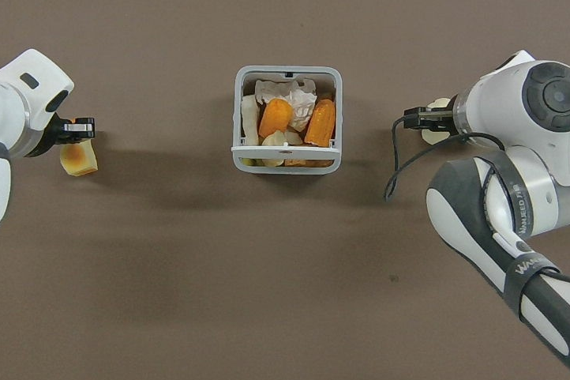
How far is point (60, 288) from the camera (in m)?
0.83
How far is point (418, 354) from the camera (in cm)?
83.6
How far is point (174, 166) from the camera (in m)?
0.87
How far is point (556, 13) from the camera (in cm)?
90.3
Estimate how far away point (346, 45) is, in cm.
89.8
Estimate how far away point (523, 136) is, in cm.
54.5
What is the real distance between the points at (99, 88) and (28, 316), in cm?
36.7
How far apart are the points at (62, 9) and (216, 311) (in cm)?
55.3
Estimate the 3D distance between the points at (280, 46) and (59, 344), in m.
0.57
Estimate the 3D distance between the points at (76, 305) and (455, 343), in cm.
59.0
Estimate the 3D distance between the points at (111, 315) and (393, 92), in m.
0.57
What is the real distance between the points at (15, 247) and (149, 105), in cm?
30.2
